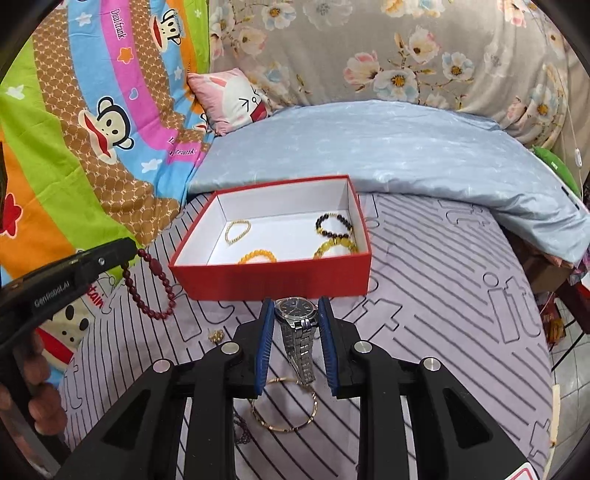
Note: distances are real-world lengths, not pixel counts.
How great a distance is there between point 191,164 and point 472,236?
66.8 centimetres

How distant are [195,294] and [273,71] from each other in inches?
44.59

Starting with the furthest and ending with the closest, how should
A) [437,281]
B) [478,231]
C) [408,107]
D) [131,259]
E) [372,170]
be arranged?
[408,107]
[372,170]
[478,231]
[437,281]
[131,259]

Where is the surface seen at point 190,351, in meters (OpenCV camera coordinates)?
(-0.124, 0.120, 0.227)

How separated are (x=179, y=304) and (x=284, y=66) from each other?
3.718 ft

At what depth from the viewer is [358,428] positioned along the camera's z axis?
147mm

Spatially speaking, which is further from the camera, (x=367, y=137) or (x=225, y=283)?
(x=367, y=137)

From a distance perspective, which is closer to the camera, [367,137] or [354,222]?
[354,222]

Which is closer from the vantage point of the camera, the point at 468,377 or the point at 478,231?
the point at 468,377

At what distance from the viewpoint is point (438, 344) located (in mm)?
186

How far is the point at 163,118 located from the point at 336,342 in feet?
2.804

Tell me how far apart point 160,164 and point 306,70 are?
83.2 centimetres

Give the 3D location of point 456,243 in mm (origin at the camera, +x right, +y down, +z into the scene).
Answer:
(237, -7, 278)

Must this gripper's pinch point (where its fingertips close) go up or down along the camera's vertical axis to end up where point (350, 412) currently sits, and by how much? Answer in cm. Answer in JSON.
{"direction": "down", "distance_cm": 10.8}

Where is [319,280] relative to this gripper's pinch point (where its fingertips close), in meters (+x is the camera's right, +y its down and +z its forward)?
(0.023, -0.004, 0.105)

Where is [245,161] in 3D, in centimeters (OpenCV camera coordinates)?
(-13.0, -22.4, 54.8)

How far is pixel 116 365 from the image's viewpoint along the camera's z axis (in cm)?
21.0

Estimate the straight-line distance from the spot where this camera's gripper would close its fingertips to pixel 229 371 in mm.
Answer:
66

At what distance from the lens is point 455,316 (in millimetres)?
201

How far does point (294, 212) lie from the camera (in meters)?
0.393

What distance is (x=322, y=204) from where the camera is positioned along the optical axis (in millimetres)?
378

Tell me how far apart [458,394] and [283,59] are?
4.081 ft

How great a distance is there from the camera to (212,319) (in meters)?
0.258

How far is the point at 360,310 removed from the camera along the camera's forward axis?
0.237 metres

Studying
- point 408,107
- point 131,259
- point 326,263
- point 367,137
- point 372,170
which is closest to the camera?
point 131,259

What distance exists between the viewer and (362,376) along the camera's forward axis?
0.212ft

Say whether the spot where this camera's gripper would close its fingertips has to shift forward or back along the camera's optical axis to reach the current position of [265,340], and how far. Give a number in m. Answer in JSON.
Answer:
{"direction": "back", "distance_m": 0.043}
